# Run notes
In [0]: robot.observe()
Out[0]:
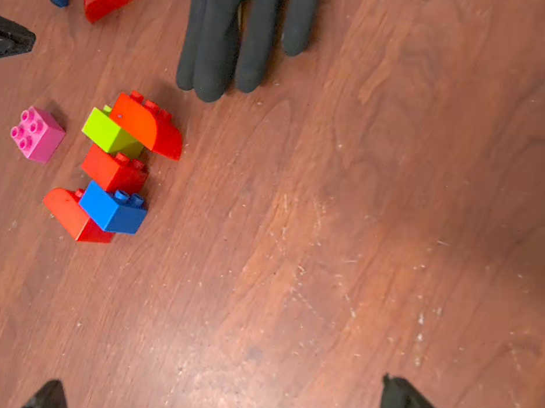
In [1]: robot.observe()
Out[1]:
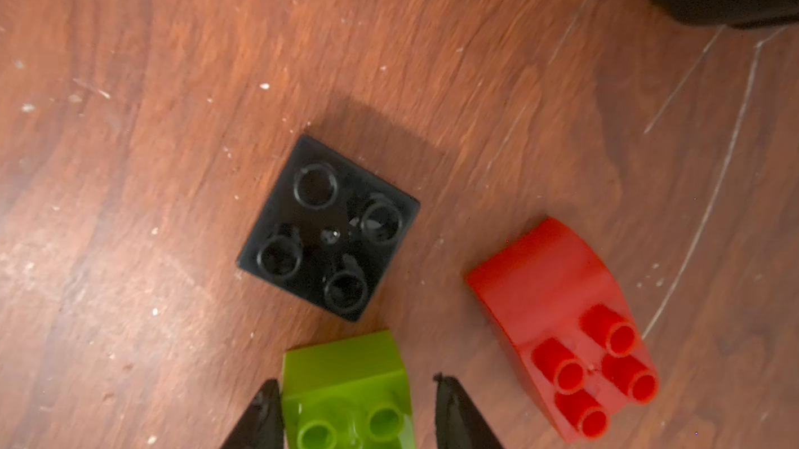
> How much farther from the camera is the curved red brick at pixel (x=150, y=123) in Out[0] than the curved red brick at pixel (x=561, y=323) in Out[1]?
15.6cm
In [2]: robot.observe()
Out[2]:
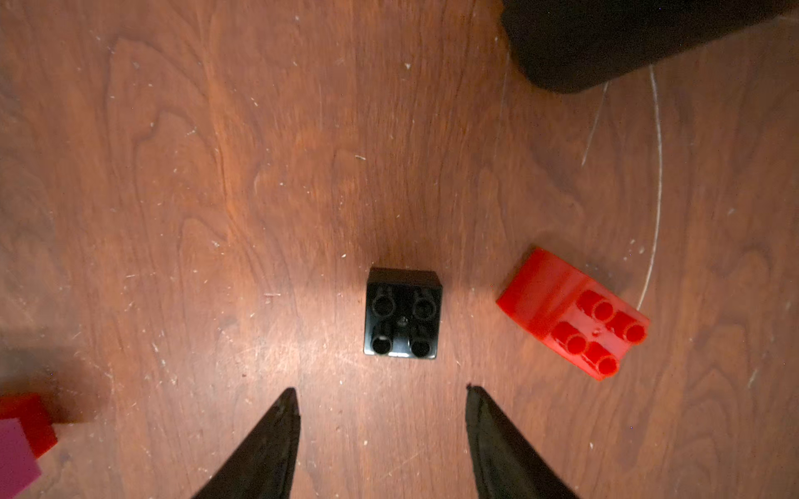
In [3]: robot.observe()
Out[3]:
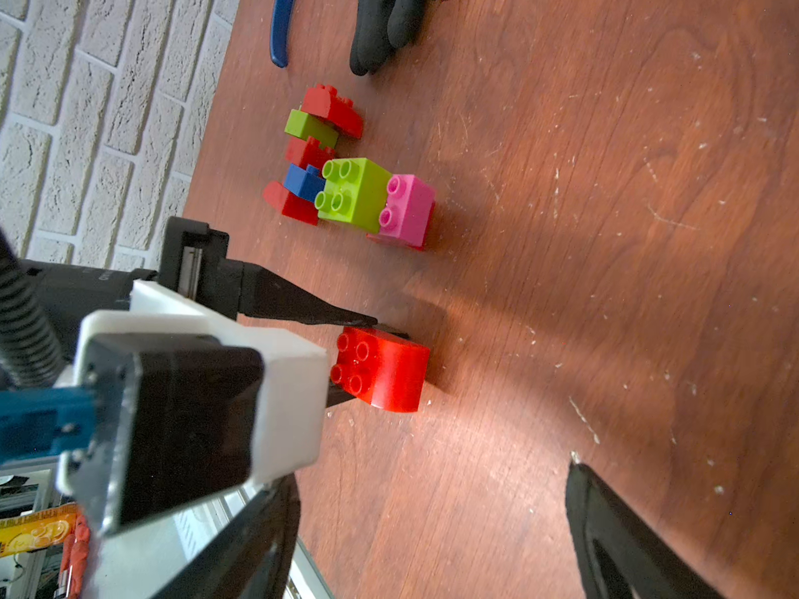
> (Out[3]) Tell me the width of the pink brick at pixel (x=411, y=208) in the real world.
2.5cm
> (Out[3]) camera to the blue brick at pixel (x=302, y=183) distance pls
25.8cm
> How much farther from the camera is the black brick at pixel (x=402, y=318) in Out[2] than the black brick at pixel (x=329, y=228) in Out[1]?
3.4cm
